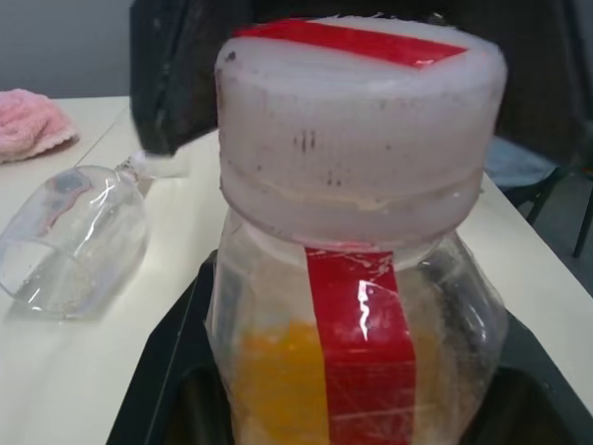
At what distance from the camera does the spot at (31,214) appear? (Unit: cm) 22.9 cm
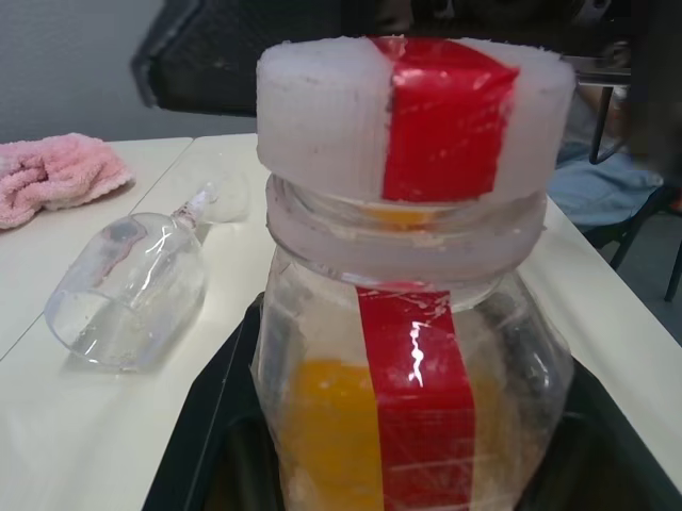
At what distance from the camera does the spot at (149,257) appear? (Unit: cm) 25.9 cm
